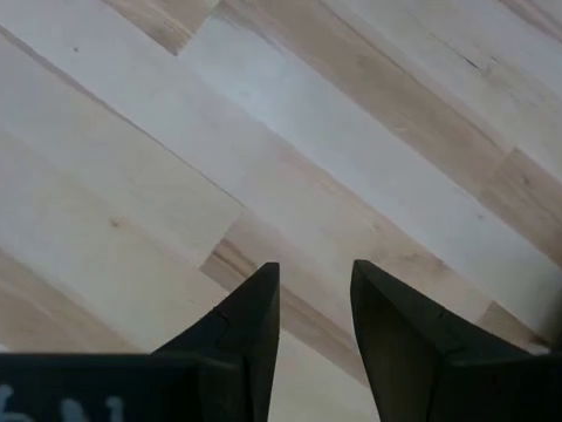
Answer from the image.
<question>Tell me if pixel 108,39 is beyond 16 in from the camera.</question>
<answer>No.</answer>
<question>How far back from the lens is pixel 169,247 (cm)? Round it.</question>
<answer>21 cm.</answer>
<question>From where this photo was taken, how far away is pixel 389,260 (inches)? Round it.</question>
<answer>9 in.</answer>
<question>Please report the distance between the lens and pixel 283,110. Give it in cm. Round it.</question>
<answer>22 cm.</answer>
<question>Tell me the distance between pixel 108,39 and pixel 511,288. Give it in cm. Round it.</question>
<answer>28 cm.</answer>
